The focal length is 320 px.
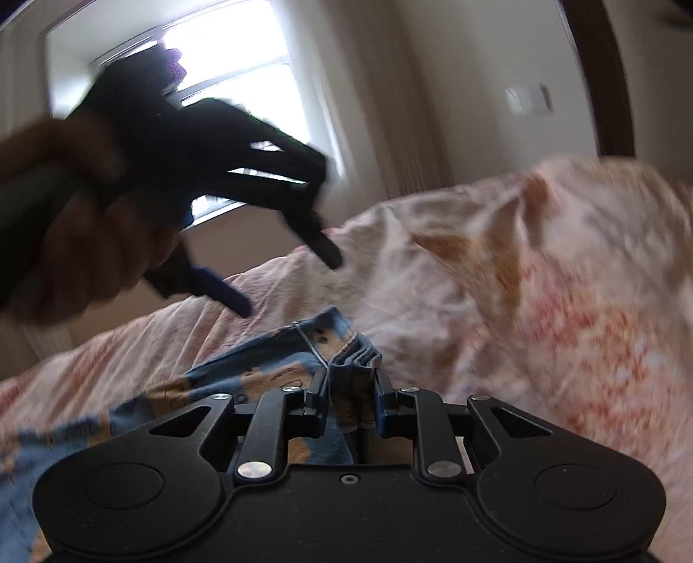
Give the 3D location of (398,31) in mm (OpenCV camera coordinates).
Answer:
(226, -1252, 1133)

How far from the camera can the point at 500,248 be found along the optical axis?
29.0cm

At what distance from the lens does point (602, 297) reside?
0.176 metres

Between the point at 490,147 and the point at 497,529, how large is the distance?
1318 mm

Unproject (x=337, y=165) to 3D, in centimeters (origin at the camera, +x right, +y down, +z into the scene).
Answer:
(-5.9, -60.1, 138.8)

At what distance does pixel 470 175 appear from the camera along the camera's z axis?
1283mm

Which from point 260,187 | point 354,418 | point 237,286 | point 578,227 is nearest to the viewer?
point 354,418

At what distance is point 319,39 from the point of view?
1104mm

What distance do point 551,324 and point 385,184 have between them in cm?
131.7

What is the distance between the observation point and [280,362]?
0.221 metres

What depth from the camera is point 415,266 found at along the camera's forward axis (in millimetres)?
270

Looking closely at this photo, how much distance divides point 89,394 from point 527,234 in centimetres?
50.3

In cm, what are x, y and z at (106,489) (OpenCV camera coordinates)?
(-4.6, 3.6, 4.0)

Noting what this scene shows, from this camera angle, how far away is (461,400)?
16.1 cm

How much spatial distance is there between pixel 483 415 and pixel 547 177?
0.484 m

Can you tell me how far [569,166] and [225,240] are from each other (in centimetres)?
143.0

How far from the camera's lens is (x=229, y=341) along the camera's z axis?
0.886 ft

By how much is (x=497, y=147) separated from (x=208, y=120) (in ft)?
3.985

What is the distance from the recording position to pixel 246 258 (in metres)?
1.508

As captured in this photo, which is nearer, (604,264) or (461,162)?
(604,264)

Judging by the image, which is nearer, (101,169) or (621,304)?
(101,169)

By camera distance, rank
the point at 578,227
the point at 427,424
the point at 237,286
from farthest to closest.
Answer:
1. the point at 237,286
2. the point at 578,227
3. the point at 427,424

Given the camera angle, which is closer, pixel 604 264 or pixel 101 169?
pixel 101 169
